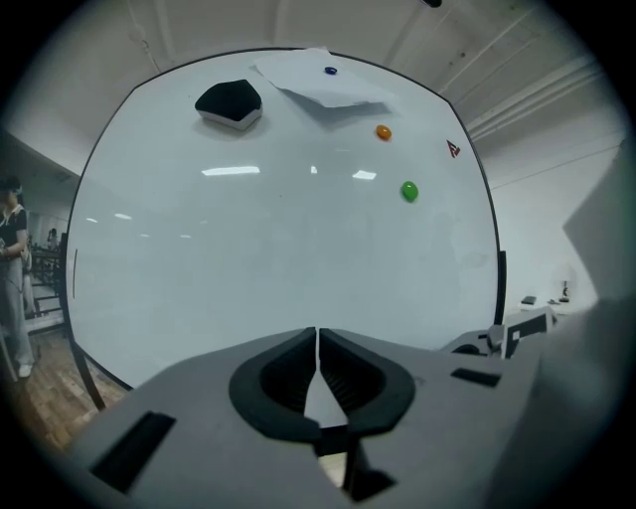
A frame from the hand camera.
**From the camera's point of view, is pixel 429,232 or pixel 275,222 farther away?
[A] pixel 275,222
[B] pixel 429,232**
[B]

**Camera-to-whiteboard near 267,249 range?
[A] 1017 millimetres
[B] 175 millimetres
[C] 314 millimetres
[D] 565 millimetres**
[B]

**Give me the depth of pixel 229,286.
[A] 81 millimetres
[B] 164 millimetres**
[B]

**Which sits closer to the camera, pixel 239,214 or pixel 428,344, in this frame?
[A] pixel 428,344
[B] pixel 239,214**
[B]

